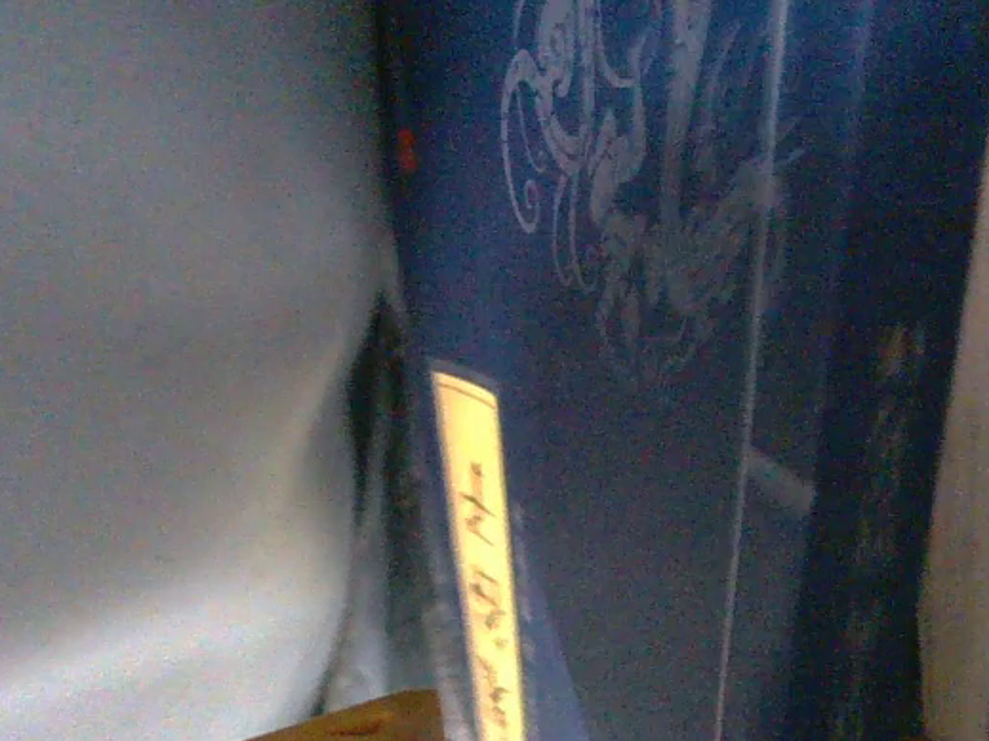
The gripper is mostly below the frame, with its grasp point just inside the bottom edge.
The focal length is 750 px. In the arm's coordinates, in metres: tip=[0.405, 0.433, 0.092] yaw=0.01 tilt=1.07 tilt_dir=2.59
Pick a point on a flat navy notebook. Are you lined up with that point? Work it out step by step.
Flat navy notebook: pixel (627, 458)
Where the gripper would land if lowered straight down: (617, 717)
Error right in the image ≈ 0.010 m
Error up in the image ≈ 0.033 m
Image right, in the arm's axes = (cos(yaw), sin(yaw)) = (cos(0.01), sin(0.01)) = (1.000, 0.010)
Image up, in the arm's axes = (-sin(yaw), cos(yaw)) = (-0.010, 1.000)
Move = error right × image right + error up × image up = 0.010 × (1.000, 0.010) + 0.033 × (-0.010, 1.000) = (0.010, 0.033) m
New position = tip + move = (0.405, 0.433) + (0.010, 0.033) = (0.415, 0.466) m
Distance to move = √(0.010² + 0.033²) = 0.034 m
Lined up (within 0.02 m)? 0.034 ≥ 0.02, so no
